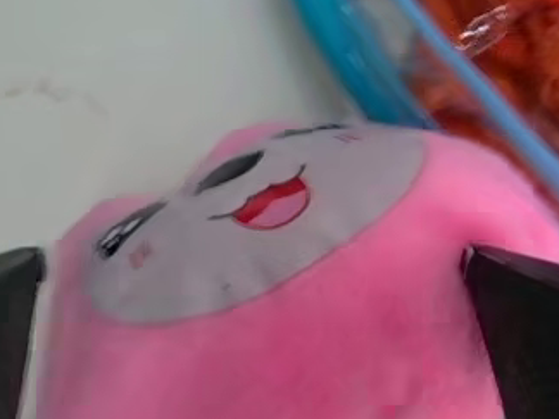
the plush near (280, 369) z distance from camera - 9.6cm
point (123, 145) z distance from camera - 20.1cm
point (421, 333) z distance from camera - 9.6cm
